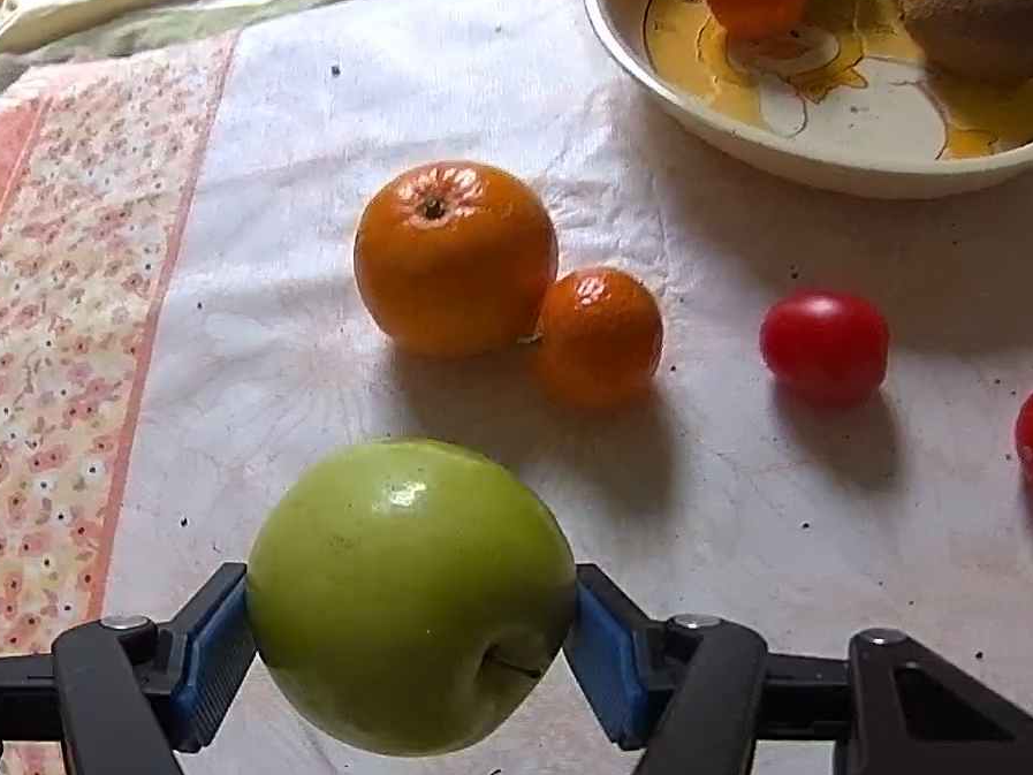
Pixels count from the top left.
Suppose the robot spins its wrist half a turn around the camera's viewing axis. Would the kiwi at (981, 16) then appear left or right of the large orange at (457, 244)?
Left
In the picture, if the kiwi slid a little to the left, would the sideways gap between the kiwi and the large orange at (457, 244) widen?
No
